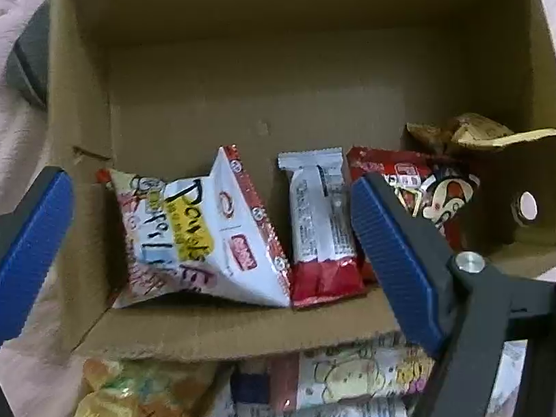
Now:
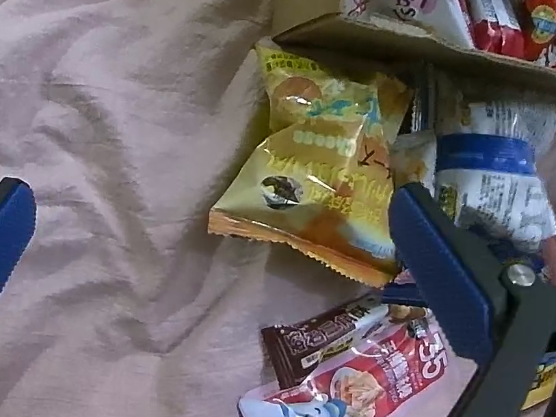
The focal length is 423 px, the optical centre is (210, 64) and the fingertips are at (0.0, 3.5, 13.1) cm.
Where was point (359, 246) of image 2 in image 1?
out of view
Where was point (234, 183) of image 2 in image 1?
out of view
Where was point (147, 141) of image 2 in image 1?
[18, 392]
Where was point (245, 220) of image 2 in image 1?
out of view
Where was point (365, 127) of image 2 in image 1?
[139, 399]
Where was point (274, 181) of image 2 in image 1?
out of view
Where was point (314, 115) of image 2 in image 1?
[105, 388]
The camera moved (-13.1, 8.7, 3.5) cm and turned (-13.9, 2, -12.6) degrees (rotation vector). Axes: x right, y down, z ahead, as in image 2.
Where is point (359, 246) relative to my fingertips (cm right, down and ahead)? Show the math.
Same point in image 1: out of view, so can't triangulate
Depth by eye: about 14.8 cm
Right of the camera: about 5.9 cm
Down from the camera: about 7.2 cm
Offset = (right, down, depth) - fingertips = (5.9, 7.2, 14.8) - (0.0, 3.5, 13.1) = (5.9, 3.7, 1.7) cm
Between the fingers? no
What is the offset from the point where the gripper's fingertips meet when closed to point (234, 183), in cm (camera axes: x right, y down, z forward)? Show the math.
Same point in image 1: out of view, so can't triangulate
Depth by eye: about 15.5 cm
Right of the camera = (x - centre x) * depth / focal length = (234 - 210) * 15.5 / 423 = 0.9 cm
Down from the camera = (y - centre y) * depth / focal length = (183 - 64) * 15.5 / 423 = 4.4 cm
Offset = (right, down, depth) - fingertips = (0.9, 4.4, 15.5) - (0.0, 3.5, 13.1) = (0.9, 0.9, 2.4) cm
Between the fingers? no
